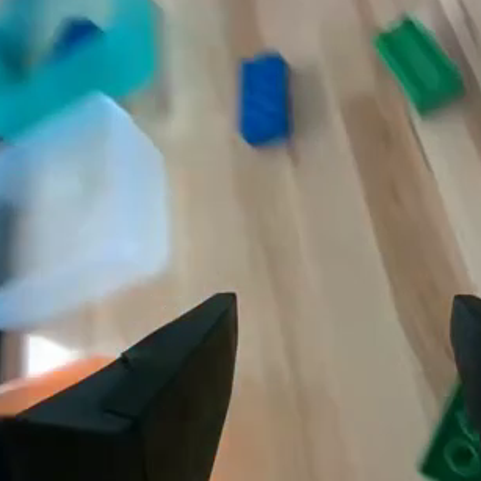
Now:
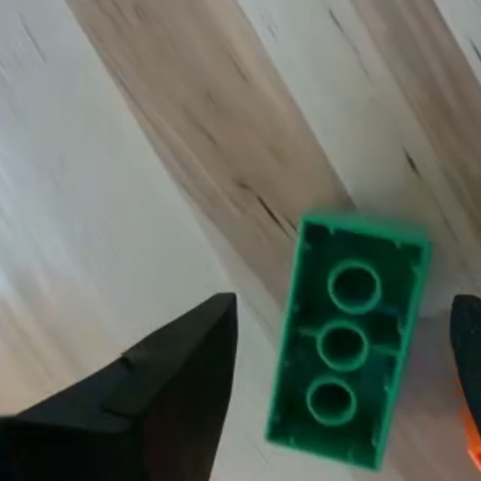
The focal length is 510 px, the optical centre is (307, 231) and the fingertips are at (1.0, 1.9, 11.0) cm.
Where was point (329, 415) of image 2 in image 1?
[460, 466]
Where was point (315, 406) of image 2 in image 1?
[452, 458]
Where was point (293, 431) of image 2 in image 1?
[438, 474]
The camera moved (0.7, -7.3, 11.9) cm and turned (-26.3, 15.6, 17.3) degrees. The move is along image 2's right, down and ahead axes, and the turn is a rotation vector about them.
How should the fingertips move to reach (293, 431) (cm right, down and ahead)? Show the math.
Match in image 1: (438, 474)
Lens distortion: small
With the camera's turn undone = (438, 474) rotated by (26.3, -15.6, -17.3) degrees = (316, 198)
Disparity in y = 198 - 431 = -233 px
Pixels from centre = 198 - 231 = -33 px
Depth = (focal length * move down - pixels from centre * move ahead) / disparity = (510 * (-7.3) - (-33) * 11.9) / (-233) = (-3723 - (-392.7)) / (-233) = -3330.3 / (-233) = 14.3 cm
Right of the camera = (x - centre x) * depth / focal length = (293 - 307) * 14.3 / 510 = -0.4 cm
Down from the camera = (y - centre y) * depth / focal length = (431 - 231) * 14.3 / 510 = 5.6 cm
Offset = (right, down, depth) - fingertips = (-0.4, 5.6, 14.3) - (1.0, 1.9, 11.0) = (-1.4, 3.7, 3.3) cm
Between the fingers? no
